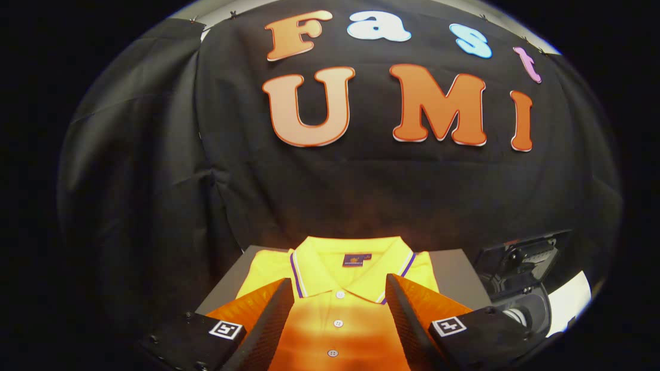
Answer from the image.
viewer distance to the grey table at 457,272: 22 centimeters
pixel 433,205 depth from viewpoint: 69 centimeters
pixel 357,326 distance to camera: 16 centimeters
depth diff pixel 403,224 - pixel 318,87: 12 centimeters
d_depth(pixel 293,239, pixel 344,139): 17 centimeters
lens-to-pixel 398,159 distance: 66 centimeters
